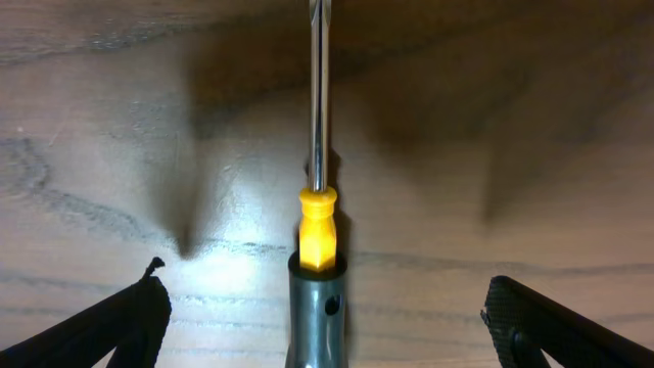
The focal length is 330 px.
Operator: Is the fingertip distance to the yellow-collared screwdriver at pixel x=318, y=221 shorter than 0.049 meters? Answer yes or no.
Robot: yes
